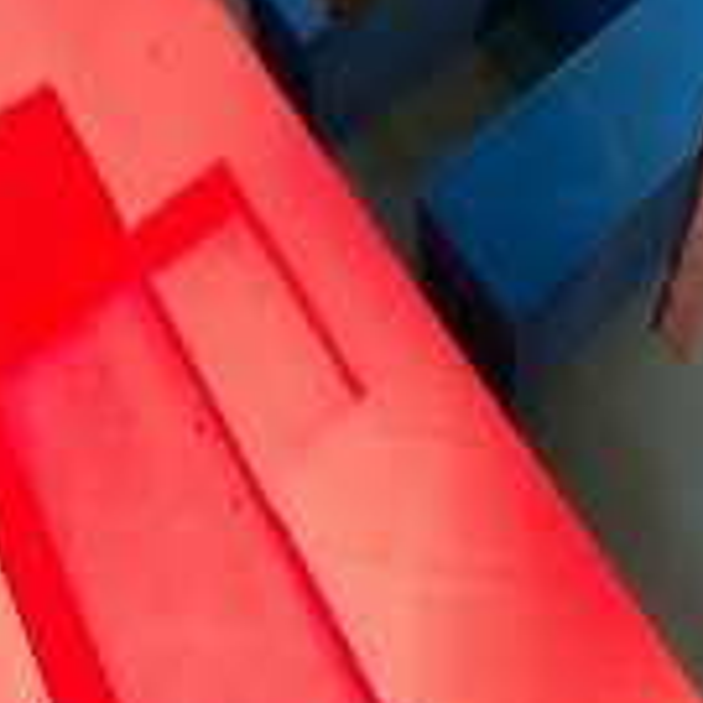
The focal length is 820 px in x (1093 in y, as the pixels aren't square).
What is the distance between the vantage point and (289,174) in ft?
0.43

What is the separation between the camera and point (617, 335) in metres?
0.17

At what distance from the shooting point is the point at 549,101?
0.533 ft

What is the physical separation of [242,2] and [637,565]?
15.3cm

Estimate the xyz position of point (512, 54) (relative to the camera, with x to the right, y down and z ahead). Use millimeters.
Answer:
(43, -59, 209)

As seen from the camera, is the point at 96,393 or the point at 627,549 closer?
the point at 627,549

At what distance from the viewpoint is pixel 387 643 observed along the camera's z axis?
0.10 m

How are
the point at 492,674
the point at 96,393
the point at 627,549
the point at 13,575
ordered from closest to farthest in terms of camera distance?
the point at 492,674, the point at 13,575, the point at 627,549, the point at 96,393

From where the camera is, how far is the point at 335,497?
0.11 metres

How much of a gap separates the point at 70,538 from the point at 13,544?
0.03 meters

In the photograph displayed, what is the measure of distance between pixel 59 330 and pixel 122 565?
0.04m

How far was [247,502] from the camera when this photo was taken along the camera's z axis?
0.16 meters

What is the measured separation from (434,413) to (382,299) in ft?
0.05

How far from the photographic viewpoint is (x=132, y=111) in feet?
0.46

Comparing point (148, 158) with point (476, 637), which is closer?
point (476, 637)

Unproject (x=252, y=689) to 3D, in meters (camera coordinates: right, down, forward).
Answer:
(-0.017, 0.044, 0.149)

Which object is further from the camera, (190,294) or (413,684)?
(190,294)

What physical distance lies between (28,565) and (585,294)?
0.10 meters

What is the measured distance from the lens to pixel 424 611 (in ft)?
0.34

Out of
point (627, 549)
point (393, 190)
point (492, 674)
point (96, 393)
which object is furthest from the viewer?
point (393, 190)

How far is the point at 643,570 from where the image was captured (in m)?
0.15

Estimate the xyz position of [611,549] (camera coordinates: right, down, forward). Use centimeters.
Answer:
(5.1, 2.9, 15.6)

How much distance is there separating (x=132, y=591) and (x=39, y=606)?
0.03 meters
